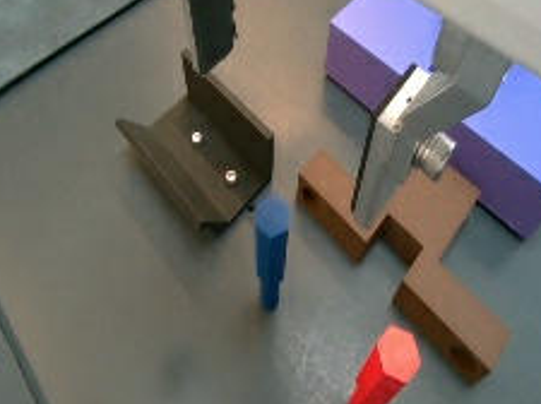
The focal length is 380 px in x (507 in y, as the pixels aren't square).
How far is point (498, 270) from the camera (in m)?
0.318
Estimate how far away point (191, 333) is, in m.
0.296
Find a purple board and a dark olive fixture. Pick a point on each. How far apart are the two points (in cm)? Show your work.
Purple board: at (383, 49), depth ≈ 35.6 cm
Dark olive fixture: at (205, 155), depth ≈ 36.4 cm
Offset in the image plane ≈ 18.6 cm
Depth offset = 36.4 − 35.6 = 0.8 cm
Total distance = √(offset in the image plane² + depth offset²) = √(18.6² + 0.8²) = 18.6 cm
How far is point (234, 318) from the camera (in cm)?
30.1
